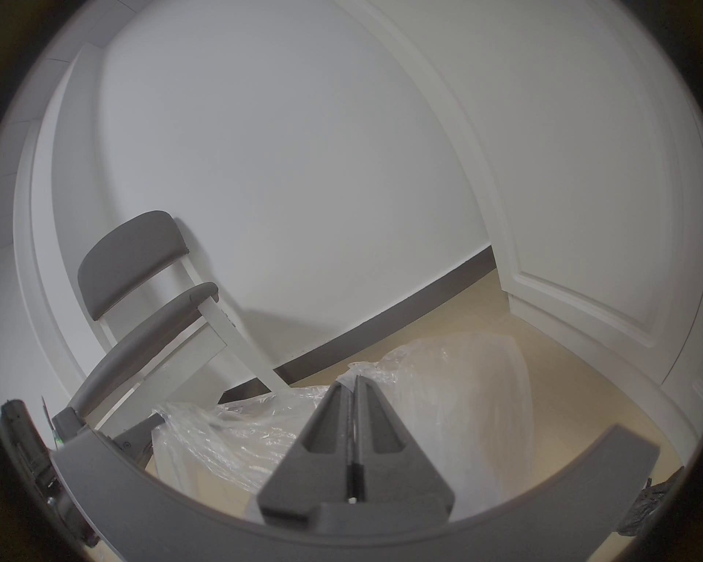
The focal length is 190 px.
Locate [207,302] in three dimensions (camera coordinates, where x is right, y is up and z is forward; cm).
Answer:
(-19.6, -2.7, 21.9)

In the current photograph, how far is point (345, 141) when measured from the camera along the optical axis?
1.476ft

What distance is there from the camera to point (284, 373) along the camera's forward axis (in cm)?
64.6

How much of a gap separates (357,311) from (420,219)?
34.9cm

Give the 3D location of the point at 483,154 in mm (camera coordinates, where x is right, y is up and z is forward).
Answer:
(217, 209, 232)

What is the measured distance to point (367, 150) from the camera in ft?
1.52

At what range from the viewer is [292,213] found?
500 millimetres

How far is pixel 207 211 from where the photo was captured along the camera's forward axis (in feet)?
1.54

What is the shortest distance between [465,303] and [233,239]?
2.471 ft

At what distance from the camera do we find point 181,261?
1.557 ft

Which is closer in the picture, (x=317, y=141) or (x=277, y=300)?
(x=317, y=141)

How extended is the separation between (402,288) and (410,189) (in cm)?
30.5

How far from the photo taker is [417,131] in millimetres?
450

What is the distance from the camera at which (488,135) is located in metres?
0.20

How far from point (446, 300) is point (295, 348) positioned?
55.6 centimetres

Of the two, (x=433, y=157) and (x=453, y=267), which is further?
(x=453, y=267)

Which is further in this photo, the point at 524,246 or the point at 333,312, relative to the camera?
the point at 333,312

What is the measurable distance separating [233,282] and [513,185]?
0.72 meters

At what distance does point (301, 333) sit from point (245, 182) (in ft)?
1.66

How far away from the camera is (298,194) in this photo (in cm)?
48.6

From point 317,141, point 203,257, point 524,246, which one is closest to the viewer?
point 524,246

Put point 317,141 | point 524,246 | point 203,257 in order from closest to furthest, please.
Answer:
point 524,246 < point 317,141 < point 203,257

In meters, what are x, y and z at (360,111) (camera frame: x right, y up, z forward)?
(0.028, 0.487, 0.423)
